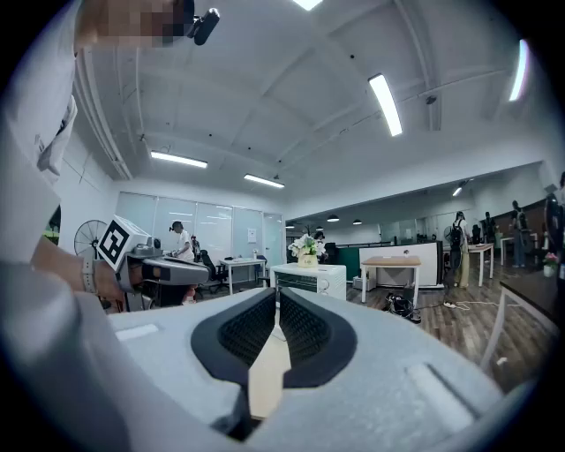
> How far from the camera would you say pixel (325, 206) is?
13.3 ft, roughly.
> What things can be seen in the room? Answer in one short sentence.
There are tables, a fan, flowers, a white cabinet, ceiling lights and several people.
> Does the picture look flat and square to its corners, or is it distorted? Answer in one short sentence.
It is distorted by a wide fisheye lens, with dark, rounded corners.
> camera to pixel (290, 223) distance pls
Around 18.4 ft.
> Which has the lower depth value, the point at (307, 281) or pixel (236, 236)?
The point at (307, 281), it seems.
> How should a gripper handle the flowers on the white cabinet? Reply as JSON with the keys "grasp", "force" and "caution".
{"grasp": "hold the container or the base of the bunch, not the petals", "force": "gentle", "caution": "keep it upright and avoid crushing the blooms"}
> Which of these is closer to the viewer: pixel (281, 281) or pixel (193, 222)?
Pixel (281, 281) is nearer.
